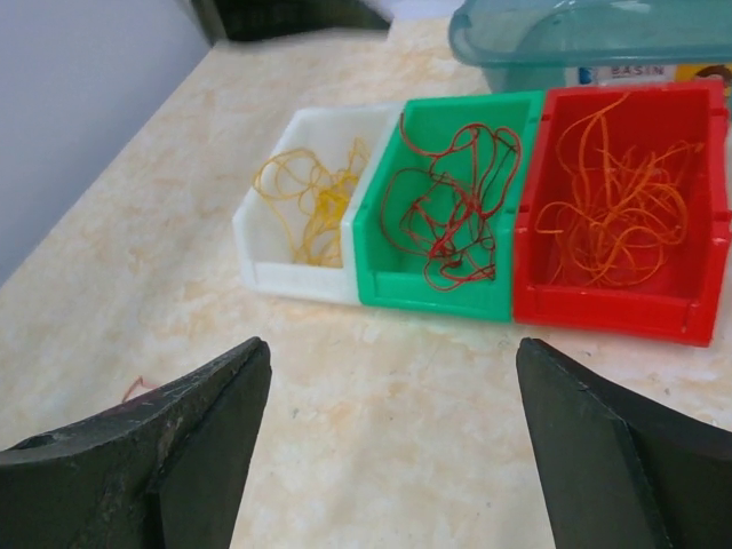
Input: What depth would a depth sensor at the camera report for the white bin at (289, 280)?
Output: 43 cm.
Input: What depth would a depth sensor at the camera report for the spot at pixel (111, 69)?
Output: 79 cm.
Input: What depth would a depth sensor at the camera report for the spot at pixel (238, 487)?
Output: 12 cm.
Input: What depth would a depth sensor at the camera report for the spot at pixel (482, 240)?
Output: 41 cm.
